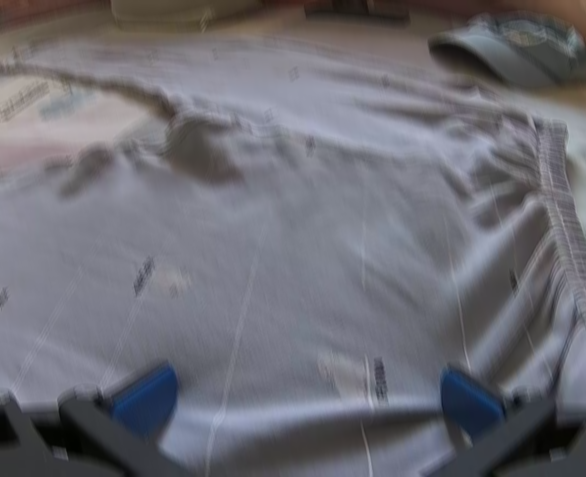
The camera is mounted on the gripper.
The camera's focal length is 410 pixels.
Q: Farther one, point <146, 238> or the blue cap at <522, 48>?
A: The blue cap at <522, 48>
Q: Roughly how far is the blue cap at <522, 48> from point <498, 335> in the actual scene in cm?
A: 41.4 cm
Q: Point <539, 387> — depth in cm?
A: 12.2 cm
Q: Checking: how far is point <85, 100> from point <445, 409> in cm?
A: 40.3 cm
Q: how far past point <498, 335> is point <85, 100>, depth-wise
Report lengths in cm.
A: 21.4 cm
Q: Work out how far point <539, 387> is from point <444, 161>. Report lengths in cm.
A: 14.7 cm
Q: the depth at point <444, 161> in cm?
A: 23.0 cm
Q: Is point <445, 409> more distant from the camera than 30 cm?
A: No
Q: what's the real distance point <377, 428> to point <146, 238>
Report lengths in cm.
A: 14.1 cm
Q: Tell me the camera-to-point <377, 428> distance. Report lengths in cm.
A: 12.7 cm
